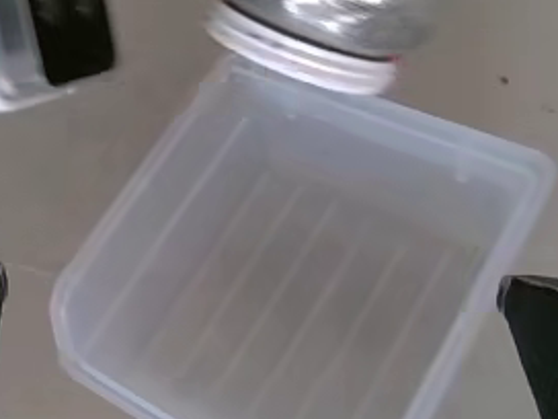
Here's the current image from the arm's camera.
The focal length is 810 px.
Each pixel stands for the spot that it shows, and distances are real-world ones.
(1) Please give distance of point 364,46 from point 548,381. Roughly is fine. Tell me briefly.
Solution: Best guess: 9 cm.
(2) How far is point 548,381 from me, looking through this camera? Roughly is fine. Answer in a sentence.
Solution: Its depth is about 10 cm.
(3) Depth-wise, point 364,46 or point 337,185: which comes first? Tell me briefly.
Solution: Looks like point 364,46.
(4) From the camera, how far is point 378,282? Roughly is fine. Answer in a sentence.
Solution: It's about 25 cm away.
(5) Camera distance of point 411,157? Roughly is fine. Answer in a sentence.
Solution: It's roughly 24 cm from the lens.
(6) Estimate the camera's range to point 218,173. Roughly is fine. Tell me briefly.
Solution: Around 26 cm.
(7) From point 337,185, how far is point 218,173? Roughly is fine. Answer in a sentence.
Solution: I get 4 cm.
